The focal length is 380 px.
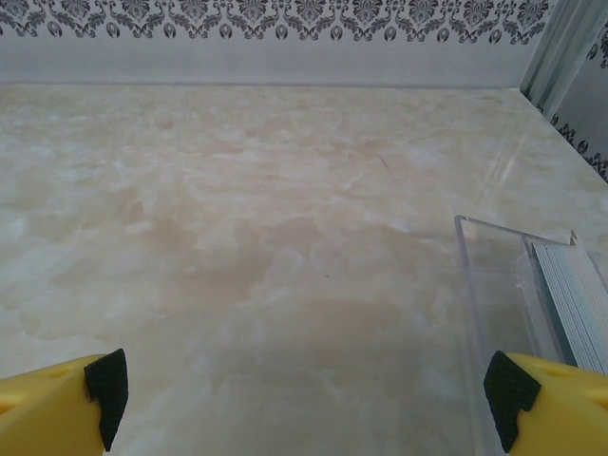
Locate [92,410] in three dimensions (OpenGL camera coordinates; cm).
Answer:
(-4.6, -3.9, -8.1)

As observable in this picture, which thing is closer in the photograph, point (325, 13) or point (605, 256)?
point (605, 256)

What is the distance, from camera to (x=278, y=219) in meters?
0.26

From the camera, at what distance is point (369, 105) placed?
0.38 m

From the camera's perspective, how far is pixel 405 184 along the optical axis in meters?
0.29

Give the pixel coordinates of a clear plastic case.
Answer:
(494, 313)

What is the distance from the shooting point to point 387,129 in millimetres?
347

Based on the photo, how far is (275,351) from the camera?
191 mm

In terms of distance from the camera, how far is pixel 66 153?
30.6 cm

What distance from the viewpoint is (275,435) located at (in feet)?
0.54

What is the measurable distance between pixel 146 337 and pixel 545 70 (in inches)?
19.29

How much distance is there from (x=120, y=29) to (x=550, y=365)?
1.533 feet

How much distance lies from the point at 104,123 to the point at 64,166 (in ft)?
0.22

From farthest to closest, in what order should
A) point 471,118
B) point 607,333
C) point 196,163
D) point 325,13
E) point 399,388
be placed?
point 325,13
point 471,118
point 196,163
point 399,388
point 607,333

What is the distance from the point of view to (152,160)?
30.2 centimetres

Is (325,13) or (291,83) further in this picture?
(291,83)

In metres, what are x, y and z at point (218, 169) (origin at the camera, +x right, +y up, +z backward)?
(-0.068, 0.049, -0.296)

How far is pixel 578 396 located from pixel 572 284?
92 millimetres
